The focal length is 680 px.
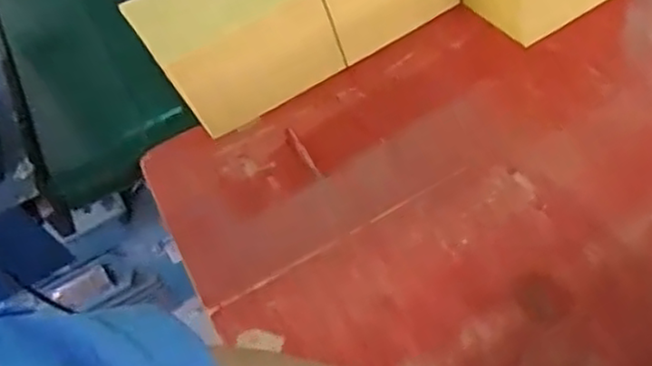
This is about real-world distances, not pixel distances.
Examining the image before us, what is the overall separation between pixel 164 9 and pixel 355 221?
0.928ft

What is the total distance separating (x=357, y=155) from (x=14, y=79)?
428 millimetres

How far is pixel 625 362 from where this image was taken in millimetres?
477

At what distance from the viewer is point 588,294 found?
0.513 m

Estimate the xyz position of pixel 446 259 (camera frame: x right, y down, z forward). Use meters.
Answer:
(0.103, 0.065, 0.575)

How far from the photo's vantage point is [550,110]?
0.647m

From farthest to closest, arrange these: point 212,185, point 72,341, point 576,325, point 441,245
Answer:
point 212,185 > point 441,245 > point 576,325 > point 72,341

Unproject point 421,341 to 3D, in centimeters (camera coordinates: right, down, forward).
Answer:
(7.4, 12.1, 52.6)

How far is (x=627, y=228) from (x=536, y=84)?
0.191 metres

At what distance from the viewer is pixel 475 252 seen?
0.571 metres

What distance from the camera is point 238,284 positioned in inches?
23.84

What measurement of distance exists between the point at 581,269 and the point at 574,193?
0.080 m

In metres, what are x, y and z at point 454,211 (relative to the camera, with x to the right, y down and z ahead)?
(0.116, 0.026, 0.605)

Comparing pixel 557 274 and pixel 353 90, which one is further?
pixel 353 90

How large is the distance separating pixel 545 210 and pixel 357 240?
16.4 centimetres

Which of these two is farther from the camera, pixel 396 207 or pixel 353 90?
pixel 353 90

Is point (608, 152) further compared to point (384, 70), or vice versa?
point (384, 70)

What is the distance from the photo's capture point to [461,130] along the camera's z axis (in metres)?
0.664

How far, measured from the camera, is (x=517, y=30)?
71.6 centimetres

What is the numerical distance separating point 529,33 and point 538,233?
26.2cm

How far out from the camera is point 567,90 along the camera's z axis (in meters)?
0.654

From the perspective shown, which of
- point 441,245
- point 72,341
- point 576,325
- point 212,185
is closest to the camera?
point 72,341

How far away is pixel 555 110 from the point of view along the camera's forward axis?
2.117 feet
